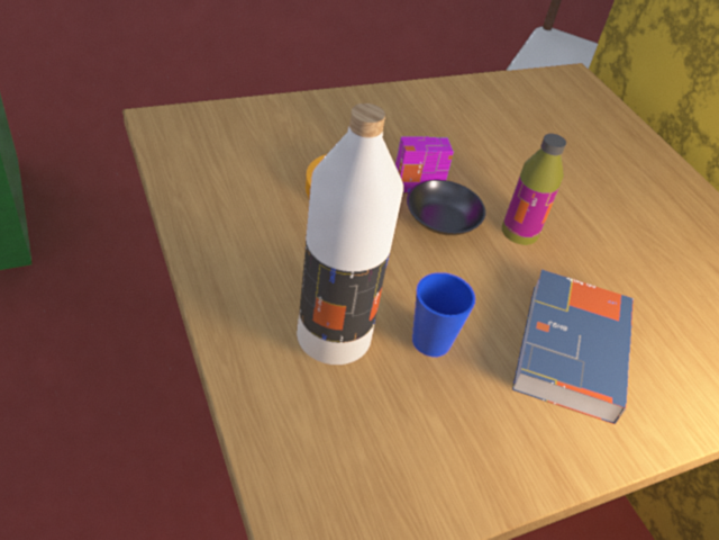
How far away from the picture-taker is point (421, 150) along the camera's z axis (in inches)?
39.59

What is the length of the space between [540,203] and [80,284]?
1289 mm

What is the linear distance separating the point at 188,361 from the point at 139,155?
766 millimetres

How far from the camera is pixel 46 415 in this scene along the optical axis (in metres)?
1.560

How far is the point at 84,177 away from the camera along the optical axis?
2.101 meters

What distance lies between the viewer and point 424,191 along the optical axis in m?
1.036

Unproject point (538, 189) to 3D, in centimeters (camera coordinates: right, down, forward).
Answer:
(23.6, -10.6, 93.7)

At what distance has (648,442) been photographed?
80.1cm

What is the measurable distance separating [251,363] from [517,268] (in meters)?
0.389

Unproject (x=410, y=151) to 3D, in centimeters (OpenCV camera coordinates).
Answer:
(7.2, -16.6, 100.1)

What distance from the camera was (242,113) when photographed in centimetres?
114.3

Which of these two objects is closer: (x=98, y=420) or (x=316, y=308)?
(x=316, y=308)

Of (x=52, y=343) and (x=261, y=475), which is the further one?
(x=52, y=343)

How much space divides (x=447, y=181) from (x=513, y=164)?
0.157 meters

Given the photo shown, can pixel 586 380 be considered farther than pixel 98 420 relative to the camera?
No

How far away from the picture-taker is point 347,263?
2.318ft

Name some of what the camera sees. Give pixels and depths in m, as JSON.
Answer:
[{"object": "bowl", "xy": [445, 207], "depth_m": 1.037}, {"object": "book", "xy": [576, 348], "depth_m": 0.840}, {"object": "bottle", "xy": [348, 241], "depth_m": 0.685}, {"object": "box", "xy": [422, 160], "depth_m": 1.015}]

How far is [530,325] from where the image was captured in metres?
0.856
